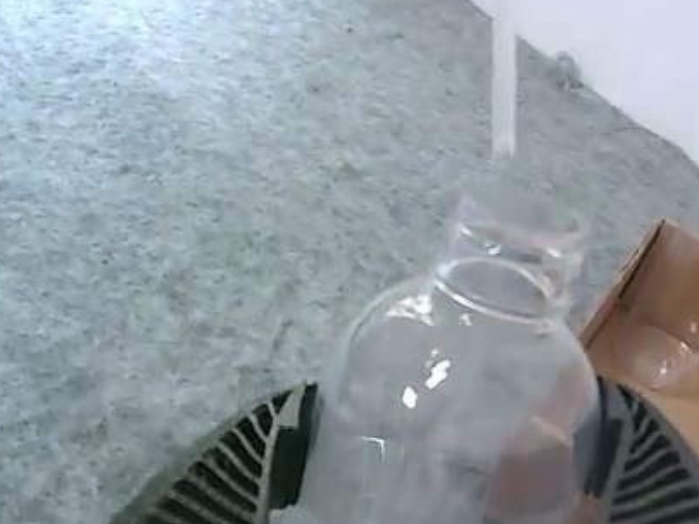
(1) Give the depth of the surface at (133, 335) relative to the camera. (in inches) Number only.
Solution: 11.2
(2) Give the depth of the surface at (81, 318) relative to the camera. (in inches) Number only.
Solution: 11.3
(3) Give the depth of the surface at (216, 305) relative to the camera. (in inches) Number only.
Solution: 11.8
